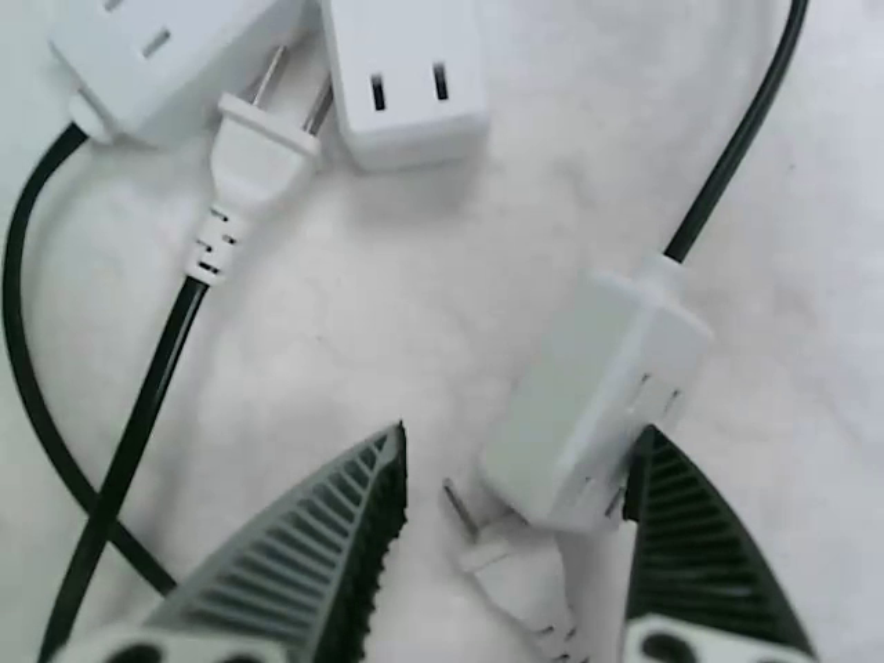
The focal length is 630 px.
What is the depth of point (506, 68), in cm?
12.4
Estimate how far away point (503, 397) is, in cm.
13.3
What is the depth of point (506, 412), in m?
0.122
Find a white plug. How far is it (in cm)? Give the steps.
Pixel: (615, 369)
Endpoints: (529, 523), (677, 264)
Size in pixels = √((677 - 529)² + (523 - 264)²) = 298 px
True size ≈ 5.5 cm
Depth = focal length × true size / size in pixels = 630 × 5.5 / 298 = 11.6 cm
